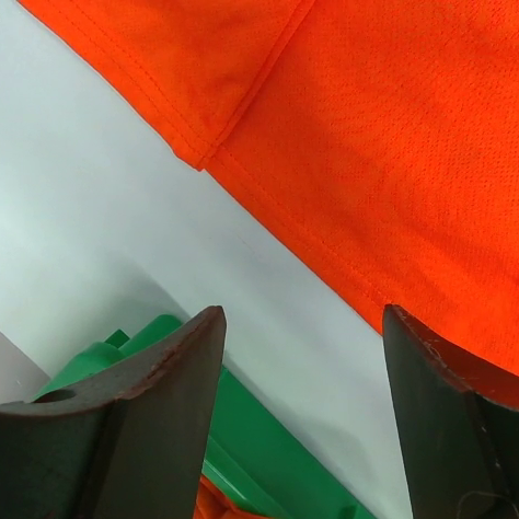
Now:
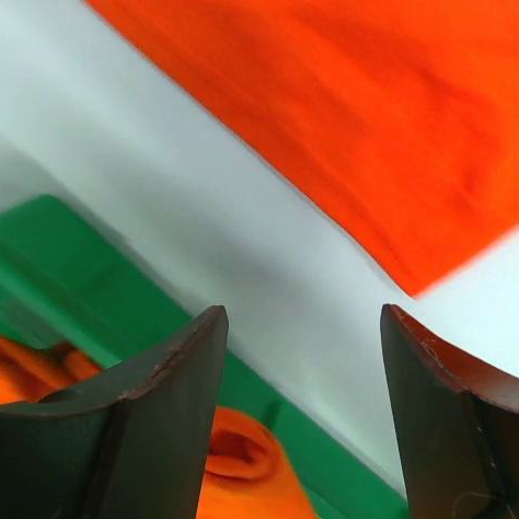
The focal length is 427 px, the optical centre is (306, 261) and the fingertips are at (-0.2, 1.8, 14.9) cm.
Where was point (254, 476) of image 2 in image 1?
out of view
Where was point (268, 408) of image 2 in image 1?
[343, 512]
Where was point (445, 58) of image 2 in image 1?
out of view
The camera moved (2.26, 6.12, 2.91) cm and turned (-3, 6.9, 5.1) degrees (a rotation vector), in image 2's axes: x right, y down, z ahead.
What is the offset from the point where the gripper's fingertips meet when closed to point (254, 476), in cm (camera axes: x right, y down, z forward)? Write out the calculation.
In image 1: out of view, so can't triangulate
Depth: about 17.5 cm
Right of the camera: about -2.1 cm
Down from the camera: about 9.0 cm
From the fingertips = (right, down, depth) - fingertips = (-2.1, 9.0, 17.5) - (-0.2, 1.8, 14.9) = (-1.9, 7.2, 2.6) cm
Between the fingers? no
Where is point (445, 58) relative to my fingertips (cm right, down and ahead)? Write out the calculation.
In image 1: out of view, so can't triangulate
Depth: about 15.2 cm
Right of the camera = (x - centre x) * depth / focal length = (445 - 306) * 15.2 / 427 = 4.9 cm
Down from the camera = (y - centre y) * depth / focal length = (58 - 261) * 15.2 / 427 = -7.2 cm
From the fingertips = (right, down, depth) - fingertips = (4.9, -7.2, 15.2) - (-0.2, 1.8, 14.9) = (5.1, -9.0, 0.3) cm
Between the fingers? no
